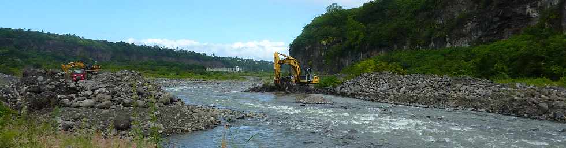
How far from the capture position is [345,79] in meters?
36.8

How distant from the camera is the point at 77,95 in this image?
13336mm

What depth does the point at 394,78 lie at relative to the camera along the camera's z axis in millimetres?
29812

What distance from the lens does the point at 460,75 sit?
26.7 m

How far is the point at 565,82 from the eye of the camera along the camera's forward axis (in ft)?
60.3

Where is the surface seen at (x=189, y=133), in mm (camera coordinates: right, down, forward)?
(-3146, 1996, 11711)

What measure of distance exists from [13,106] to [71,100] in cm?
171

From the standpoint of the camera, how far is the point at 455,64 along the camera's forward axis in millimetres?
29500

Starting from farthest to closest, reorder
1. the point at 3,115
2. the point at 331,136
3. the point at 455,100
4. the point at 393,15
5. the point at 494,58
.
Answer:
1. the point at 393,15
2. the point at 494,58
3. the point at 455,100
4. the point at 331,136
5. the point at 3,115

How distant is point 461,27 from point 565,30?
1441 cm

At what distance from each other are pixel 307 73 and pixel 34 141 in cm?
2968

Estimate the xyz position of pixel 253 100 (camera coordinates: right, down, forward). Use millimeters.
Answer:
(-2109, 1942, 25109)

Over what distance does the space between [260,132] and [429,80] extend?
59.2ft

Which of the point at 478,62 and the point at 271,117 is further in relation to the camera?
the point at 478,62

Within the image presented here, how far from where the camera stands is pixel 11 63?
61.0m

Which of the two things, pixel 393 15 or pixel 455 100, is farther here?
pixel 393 15

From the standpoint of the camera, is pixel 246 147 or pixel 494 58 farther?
pixel 494 58

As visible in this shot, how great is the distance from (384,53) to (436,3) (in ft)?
31.2

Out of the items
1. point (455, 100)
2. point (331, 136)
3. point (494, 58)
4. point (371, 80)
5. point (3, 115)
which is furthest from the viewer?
point (371, 80)

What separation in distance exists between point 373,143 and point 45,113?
10.8 meters

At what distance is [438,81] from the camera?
972 inches

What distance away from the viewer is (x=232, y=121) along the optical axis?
1467cm

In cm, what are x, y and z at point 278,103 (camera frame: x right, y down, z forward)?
(-29, 197, 2298)
